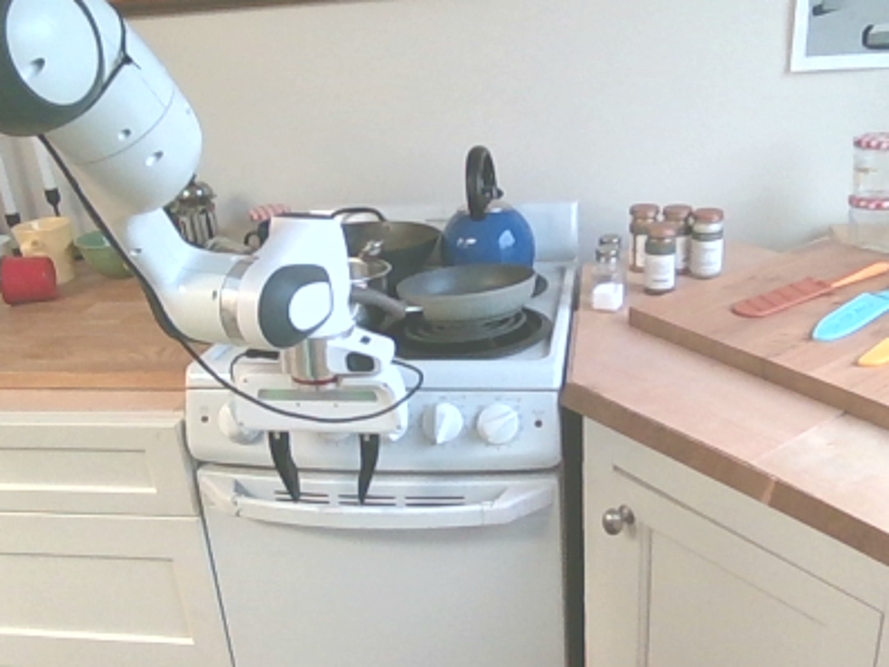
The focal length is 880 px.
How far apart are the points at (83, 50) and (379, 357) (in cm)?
49.6
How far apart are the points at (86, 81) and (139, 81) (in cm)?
11.9
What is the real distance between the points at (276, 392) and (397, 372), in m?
0.143
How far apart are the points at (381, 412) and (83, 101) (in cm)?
53.3
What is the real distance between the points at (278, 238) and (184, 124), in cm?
22.0
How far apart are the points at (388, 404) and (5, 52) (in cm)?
58.3
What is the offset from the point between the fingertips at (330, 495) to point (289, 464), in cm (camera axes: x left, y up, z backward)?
4.6, 4.1, 2.0
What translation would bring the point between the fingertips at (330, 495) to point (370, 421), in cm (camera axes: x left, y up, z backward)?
-5.5, 9.5, 6.1
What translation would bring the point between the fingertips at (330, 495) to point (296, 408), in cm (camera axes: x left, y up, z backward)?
3.2, 11.0, 5.4
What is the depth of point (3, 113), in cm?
51.1
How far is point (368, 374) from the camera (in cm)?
98.0
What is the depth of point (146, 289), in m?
0.889
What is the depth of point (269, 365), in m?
1.011
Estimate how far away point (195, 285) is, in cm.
88.3
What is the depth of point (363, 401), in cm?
100.2
